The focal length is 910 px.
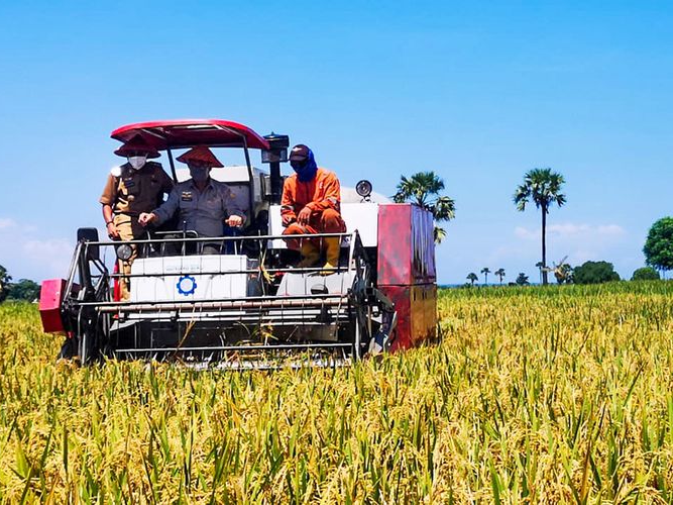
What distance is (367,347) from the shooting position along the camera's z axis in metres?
7.80

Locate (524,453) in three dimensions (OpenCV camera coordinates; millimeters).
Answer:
(811, 869, 3927)

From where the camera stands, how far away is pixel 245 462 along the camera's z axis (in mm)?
3633

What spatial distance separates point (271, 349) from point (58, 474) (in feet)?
12.4

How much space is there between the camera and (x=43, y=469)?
147 inches

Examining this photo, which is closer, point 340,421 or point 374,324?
point 340,421

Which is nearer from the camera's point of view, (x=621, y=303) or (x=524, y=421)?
(x=524, y=421)

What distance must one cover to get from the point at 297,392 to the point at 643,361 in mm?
3118

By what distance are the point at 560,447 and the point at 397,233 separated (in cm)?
505

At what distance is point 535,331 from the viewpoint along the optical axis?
10.8m

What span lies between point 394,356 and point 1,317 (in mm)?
13172

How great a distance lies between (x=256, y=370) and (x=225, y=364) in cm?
31

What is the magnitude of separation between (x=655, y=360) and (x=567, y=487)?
4.28 m

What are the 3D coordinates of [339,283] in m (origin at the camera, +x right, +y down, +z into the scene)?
(0.03, 0.28, 8.19)

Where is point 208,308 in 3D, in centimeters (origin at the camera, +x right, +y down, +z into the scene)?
(-106, 46, 755)

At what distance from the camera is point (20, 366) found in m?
7.72

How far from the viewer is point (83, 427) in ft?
15.9

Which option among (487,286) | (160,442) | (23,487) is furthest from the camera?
(487,286)

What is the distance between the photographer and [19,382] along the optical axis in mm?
6309

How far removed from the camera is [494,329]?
38.8 feet

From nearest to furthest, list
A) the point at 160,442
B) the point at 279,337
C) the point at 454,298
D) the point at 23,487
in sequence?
the point at 23,487, the point at 160,442, the point at 279,337, the point at 454,298

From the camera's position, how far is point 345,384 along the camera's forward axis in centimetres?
560

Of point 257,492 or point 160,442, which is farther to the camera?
point 160,442
